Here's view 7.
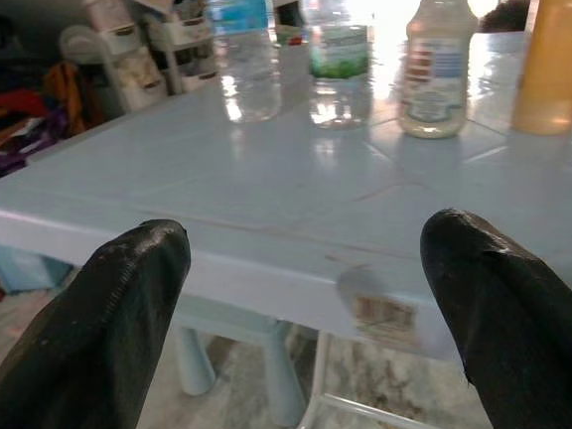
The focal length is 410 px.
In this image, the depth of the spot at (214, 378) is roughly 39.2 inches.
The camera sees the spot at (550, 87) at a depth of 13.3 inches.
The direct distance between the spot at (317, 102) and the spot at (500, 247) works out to 13.7 inches.
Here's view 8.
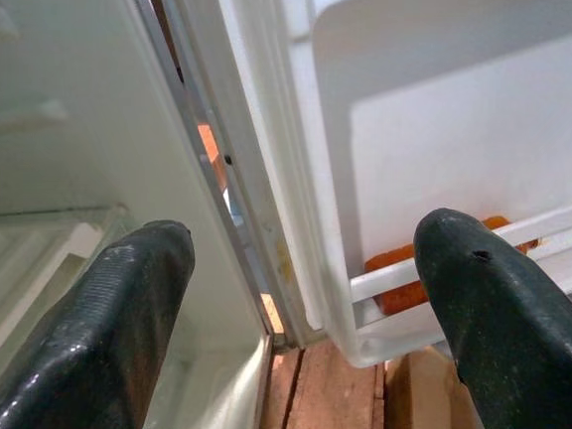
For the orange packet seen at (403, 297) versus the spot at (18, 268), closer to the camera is the spot at (18, 268).
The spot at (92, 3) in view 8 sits 9.6 inches from the camera.
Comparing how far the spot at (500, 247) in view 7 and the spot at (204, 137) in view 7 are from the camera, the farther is the spot at (204, 137) in view 7.
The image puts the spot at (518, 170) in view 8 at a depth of 15.4 inches.
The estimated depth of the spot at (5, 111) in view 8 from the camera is 11.7 inches.
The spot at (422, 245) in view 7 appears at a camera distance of 4.1 inches.
